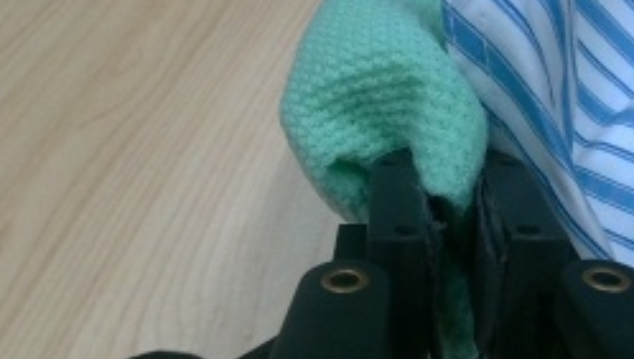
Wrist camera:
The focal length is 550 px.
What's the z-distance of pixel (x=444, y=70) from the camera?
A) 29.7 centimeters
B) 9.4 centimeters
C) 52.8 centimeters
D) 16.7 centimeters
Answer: B)
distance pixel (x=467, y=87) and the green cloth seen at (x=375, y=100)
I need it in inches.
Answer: 0.6 inches
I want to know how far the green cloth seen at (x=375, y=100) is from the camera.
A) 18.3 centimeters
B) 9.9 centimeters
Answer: B)
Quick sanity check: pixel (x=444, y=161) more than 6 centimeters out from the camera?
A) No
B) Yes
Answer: B)
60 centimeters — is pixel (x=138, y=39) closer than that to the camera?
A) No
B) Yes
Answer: B)
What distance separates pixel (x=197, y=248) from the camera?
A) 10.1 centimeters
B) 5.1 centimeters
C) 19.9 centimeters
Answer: C)
